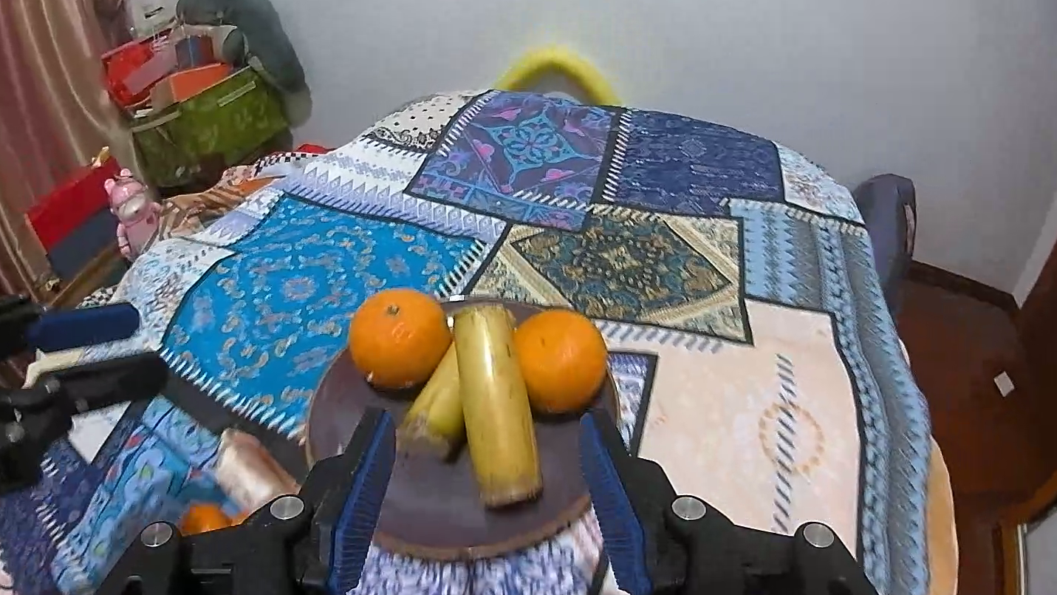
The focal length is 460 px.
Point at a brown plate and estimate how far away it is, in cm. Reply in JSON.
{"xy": [433, 513], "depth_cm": 23.8}
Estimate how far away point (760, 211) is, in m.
0.418
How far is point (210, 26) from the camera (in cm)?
114.5
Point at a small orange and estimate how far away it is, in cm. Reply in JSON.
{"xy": [400, 336], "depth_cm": 27.8}
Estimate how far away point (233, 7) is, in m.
1.109
